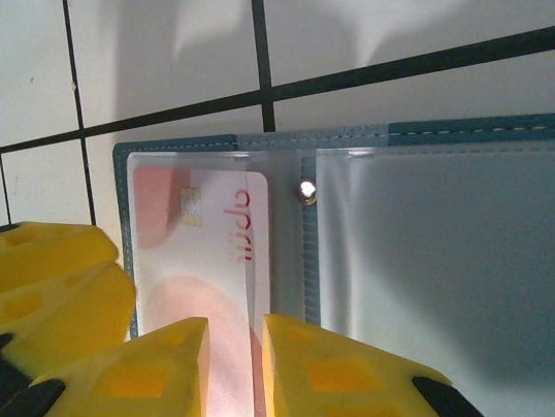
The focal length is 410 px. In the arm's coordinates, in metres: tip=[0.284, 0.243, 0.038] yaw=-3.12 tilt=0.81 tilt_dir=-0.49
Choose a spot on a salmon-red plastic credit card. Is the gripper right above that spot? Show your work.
Salmon-red plastic credit card: pixel (205, 214)
Spot straight below the gripper: (286, 309)
Gap right in the picture: about -0.026 m
Gap up in the picture: about 0.024 m
Picture right, in the arm's axes = (cos(yaw), sin(yaw)) = (cos(-3.12), sin(-3.12)) = (-1.000, -0.022)
Picture up, in the arm's axes = (-sin(yaw), cos(yaw)) = (0.022, -1.000)
Move = gap right * picture right + gap up * picture up = -0.026 * (-1.000, -0.022) + 0.024 * (0.022, -1.000) = (0.027, -0.023) m
Goal = tip + move = (0.284, 0.243) + (0.027, -0.023) = (0.311, 0.220) m
Length of the move = sqrt(0.027^2 + (-0.023)^2) = 0.035 m
Lined up (within 0.02 m)? 0.035 >= 0.02, so no
